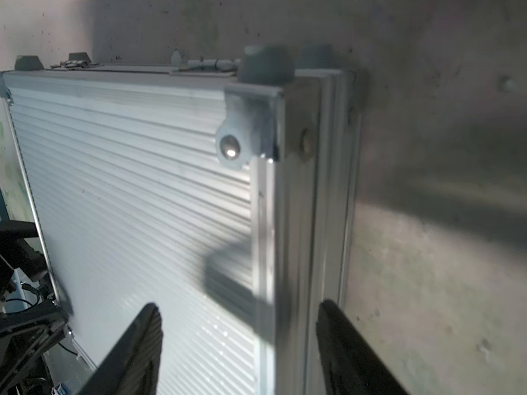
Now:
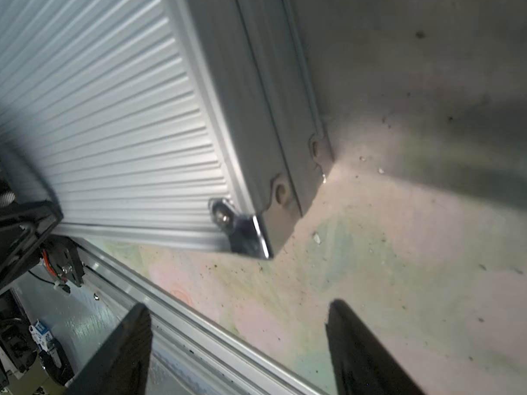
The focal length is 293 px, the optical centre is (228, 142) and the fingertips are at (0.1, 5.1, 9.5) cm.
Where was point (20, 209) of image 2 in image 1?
[38, 315]
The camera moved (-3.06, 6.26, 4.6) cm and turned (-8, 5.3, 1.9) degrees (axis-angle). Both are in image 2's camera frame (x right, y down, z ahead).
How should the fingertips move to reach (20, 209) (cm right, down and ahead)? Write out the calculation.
In image 1: (38, 315)
Lens distortion: small, but non-square pixels can throw off triangulation
Estimated depth ≈ 15.9 cm
Right of the camera ≈ -11.3 cm
Down from the camera ≈ 3.4 cm
From the fingertips = (right, down, depth) - fingertips = (-11.3, 3.4, 15.9) - (0.1, 5.1, 9.5) = (-11.4, -1.7, 6.4) cm
Between the fingers? no
